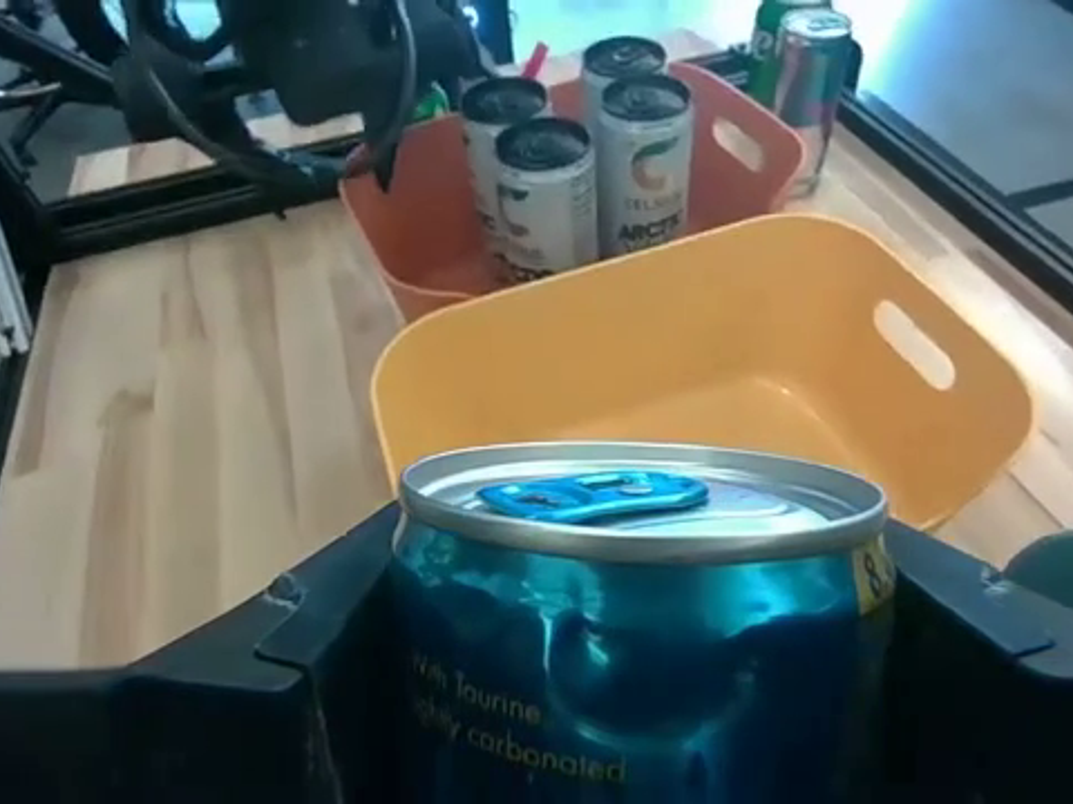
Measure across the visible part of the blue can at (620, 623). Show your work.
True size ≈ 5.0 cm
Edge pixels: (396, 623), (888, 623)
Size in the image = 888 - 396 = 492 px
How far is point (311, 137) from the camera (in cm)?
74.3
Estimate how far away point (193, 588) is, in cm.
40.7
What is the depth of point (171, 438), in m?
0.482
